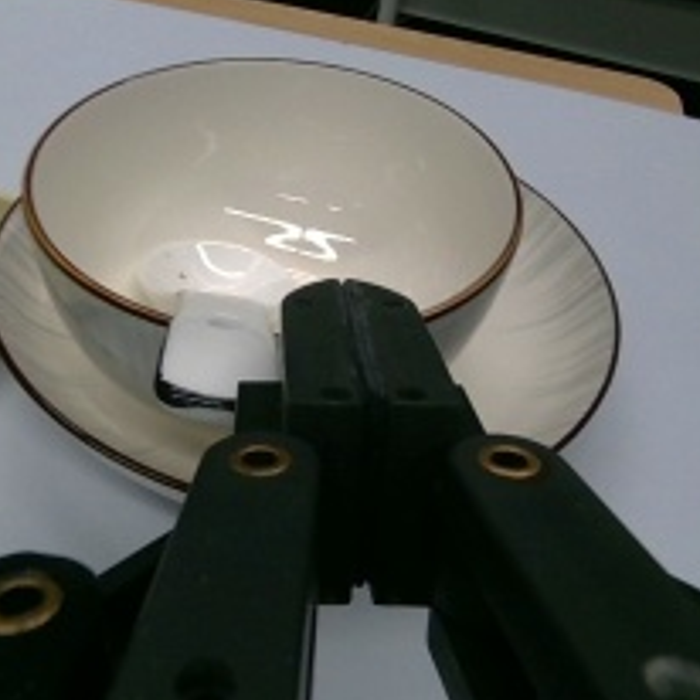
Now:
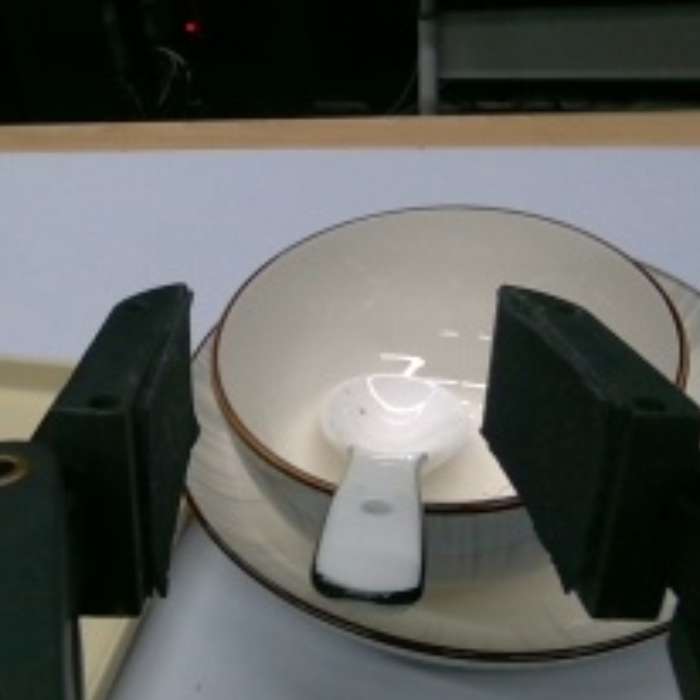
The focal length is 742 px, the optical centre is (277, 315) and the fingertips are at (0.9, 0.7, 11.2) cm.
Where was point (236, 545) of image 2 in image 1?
[29, 370]
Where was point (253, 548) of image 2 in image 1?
[47, 376]
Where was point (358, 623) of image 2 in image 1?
[143, 463]
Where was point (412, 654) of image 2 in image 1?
[177, 495]
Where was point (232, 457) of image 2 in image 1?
[41, 283]
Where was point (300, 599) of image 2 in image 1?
[89, 434]
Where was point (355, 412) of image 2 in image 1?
[173, 277]
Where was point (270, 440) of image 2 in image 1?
[88, 269]
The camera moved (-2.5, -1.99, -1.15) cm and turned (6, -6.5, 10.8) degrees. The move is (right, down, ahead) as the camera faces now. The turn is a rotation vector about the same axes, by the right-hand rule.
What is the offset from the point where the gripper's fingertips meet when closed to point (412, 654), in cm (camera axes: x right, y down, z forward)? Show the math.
In image 1: (177, 495)
Lens distortion: small
Without the rotation = (177, 495) rotated by (-6, 6.5, -10.8) degrees = (303, 586)
Shift in x = 303 − 412 = -109 px
Pixels from centre = 303 − 277 = 26 px
Depth = (focal length × move right − pixels from centre × move ahead) / shift = (742 × (-2.5) − 26 × (-1.15)) / (-109) = (-1855 − (-29.9)) / (-109) = -1825.1 / (-109) = 16.7 cm
Right of the camera = (x − centre x) × depth / focal length = (412 − 277) × 16.7 / 742 = 3.0 cm
Down from the camera = (y − centre y) × depth / focal length = (654 − 315) × 16.7 / 742 = 7.6 cm
From the fingertips = (right, down, depth) − fingertips = (3.0, 7.6, 16.7) − (0.9, 0.7, 11.2) = (2.1, 6.9, 5.5) cm
Between the fingers? no
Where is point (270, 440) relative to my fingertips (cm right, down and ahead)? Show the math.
In image 1: (88, 269)
Lens distortion: small
Without the rotation = (88, 269) rotated by (-6, 6.5, -10.8) degrees = (177, 374)
Shift in x = 177 − 270 = -93 px
Pixels from centre = 177 − 277 = -100 px
Depth = (focal length × move right − pixels from centre × move ahead) / shift = (742 × (-2.5) − (-100) × (-1.15)) / (-93) = (-1855 − 115) / (-93) = -1970 / (-93) = 21.2 cm
Right of the camera = (x − centre x) × depth / focal length = (270 − 277) × 21.2 / 742 = -0.2 cm
Down from the camera = (y − centre y) × depth / focal length = (440 − 315) × 21.2 / 742 = 3.6 cm
From the fingertips = (right, down, depth) − fingertips = (-0.2, 3.6, 21.2) − (0.9, 0.7, 11.2) = (-1.1, 2.9, 10.0) cm
Between the fingers? no
